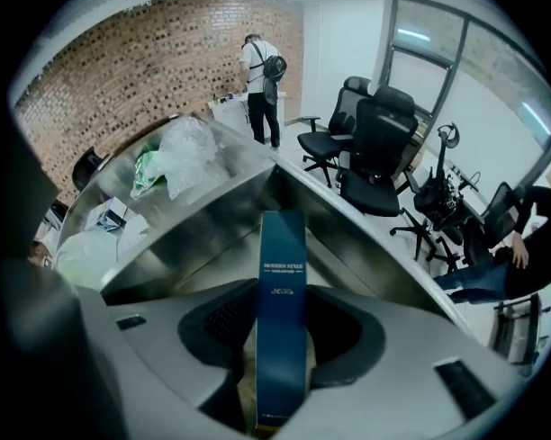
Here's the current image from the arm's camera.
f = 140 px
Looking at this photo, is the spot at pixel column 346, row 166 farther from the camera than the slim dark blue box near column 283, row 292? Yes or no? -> yes
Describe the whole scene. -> A gripper holds a slim dark blue box upright over a metal bin or tray, with crumpled clear and white plastic in the compartment beside it. Behind it is a bright room with a brick-patterned wall, black office chairs and large windows. A person wearing a backpack stands at the back, and another person is partly visible on the right.
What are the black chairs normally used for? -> Sitting at a desk
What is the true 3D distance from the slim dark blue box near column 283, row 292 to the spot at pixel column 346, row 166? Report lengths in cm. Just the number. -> 92.5
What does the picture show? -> A wide-angle view of a gripper holding a narrow blue box above a metal container in an office-like room.
